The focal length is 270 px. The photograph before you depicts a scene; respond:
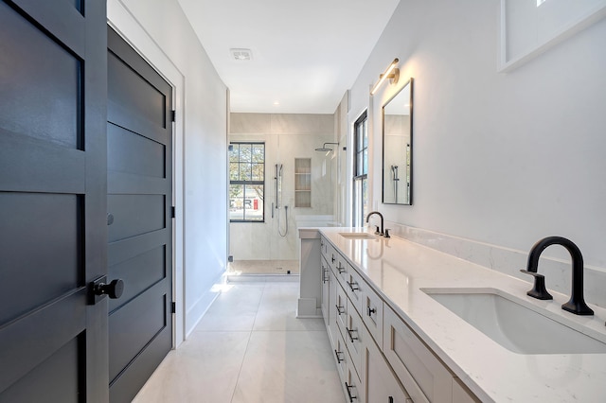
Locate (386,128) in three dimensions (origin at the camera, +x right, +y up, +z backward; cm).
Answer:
(74, 65, -238)

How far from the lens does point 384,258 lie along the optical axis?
139 centimetres

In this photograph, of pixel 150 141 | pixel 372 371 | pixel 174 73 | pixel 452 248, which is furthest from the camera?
pixel 174 73

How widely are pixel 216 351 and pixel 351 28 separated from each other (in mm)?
3002

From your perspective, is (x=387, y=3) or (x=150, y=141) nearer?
(x=150, y=141)

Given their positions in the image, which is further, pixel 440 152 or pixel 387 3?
pixel 387 3

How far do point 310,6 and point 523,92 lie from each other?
71.8 inches

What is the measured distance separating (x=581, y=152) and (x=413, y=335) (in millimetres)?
749

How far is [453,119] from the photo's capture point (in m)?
1.47

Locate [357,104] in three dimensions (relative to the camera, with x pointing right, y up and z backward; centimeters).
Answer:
(69, 123, -343)

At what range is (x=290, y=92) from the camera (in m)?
3.96

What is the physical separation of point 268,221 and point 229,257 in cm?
99

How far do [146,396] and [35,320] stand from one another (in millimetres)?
1448

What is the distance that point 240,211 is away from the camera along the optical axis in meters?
4.93

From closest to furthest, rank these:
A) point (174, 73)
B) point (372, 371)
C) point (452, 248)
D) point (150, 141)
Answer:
point (372, 371) < point (452, 248) < point (150, 141) < point (174, 73)

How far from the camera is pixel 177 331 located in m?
2.19

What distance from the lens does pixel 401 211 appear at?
2123 mm

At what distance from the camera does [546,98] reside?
0.92 m

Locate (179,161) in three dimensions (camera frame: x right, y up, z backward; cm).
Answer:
(-99, 32, -218)

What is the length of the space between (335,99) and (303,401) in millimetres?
3913

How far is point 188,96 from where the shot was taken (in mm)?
2408

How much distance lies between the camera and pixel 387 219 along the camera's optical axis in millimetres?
2402
